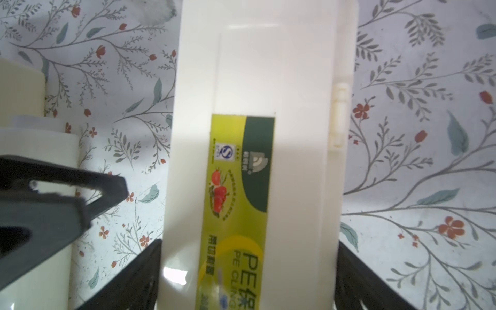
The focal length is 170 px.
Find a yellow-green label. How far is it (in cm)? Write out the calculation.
Location: (241, 136)
Edge pixels: (203, 211), (267, 216)
Apparent size = sqrt((267 - 203)**2 + (216 - 211)**2) = 64 px
Actual size ~ 3.2 cm
Distance = focal length * actual size / apparent size = 170 * 3.2 / 64 = 8.5 cm
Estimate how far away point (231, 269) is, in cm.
8.6
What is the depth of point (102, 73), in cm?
21.9
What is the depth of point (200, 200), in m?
0.088
